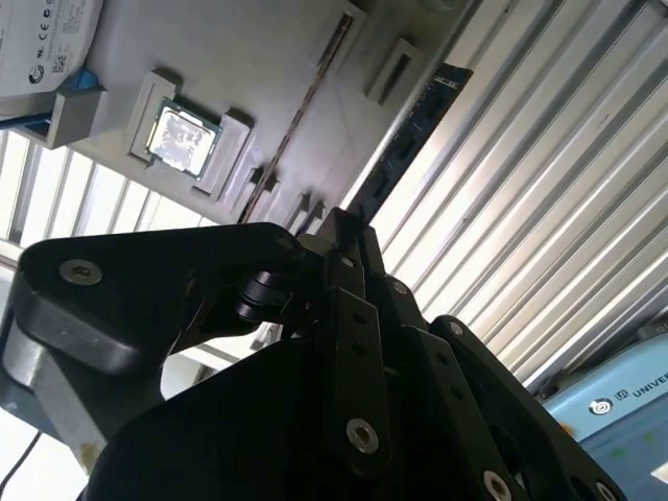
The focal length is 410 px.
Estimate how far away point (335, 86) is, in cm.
24.1
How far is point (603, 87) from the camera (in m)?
0.245
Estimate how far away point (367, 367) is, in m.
0.077
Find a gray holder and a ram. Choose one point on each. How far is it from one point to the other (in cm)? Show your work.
Gray holder: pixel (245, 63), depth ≈ 23.6 cm
Ram: pixel (418, 129), depth ≈ 13.7 cm
Difference across the image ≈ 10.3 cm
Depth difference = 23.6 - 13.7 = 9.9 cm
Distance = sqrt(difference across the image^2 + depth difference^2) = sqrt(10.3^2 + 9.9^2) = 14.3 cm
